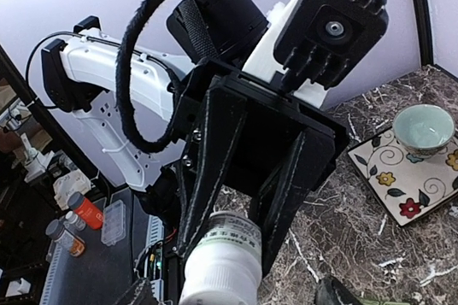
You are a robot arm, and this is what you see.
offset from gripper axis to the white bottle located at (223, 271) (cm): left 0.4, up 1.2
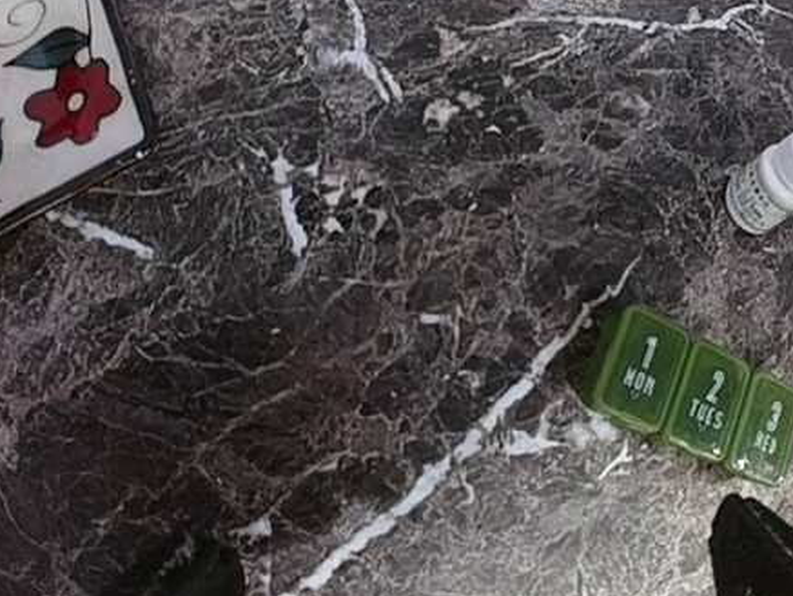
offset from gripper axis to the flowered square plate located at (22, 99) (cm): left 17.8, up 4.8
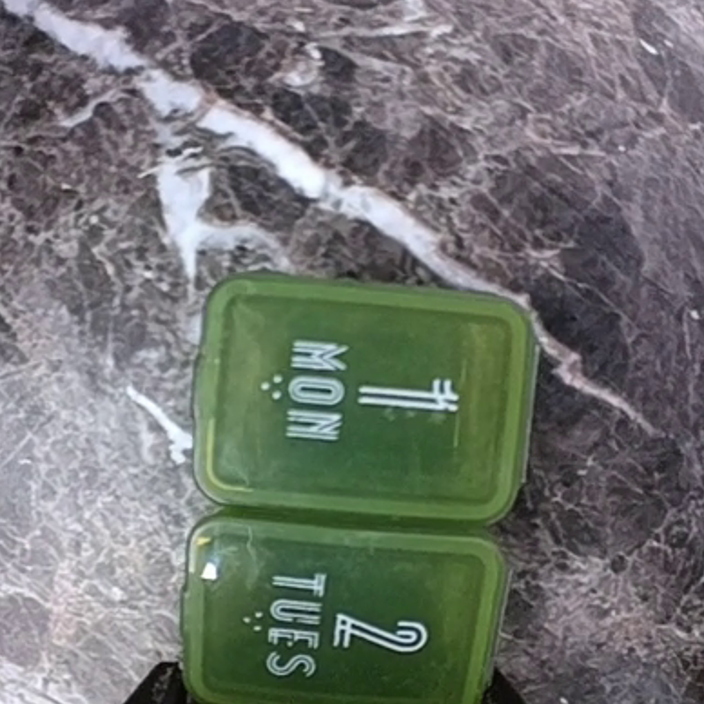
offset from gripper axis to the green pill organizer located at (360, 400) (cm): right 0.4, up 5.3
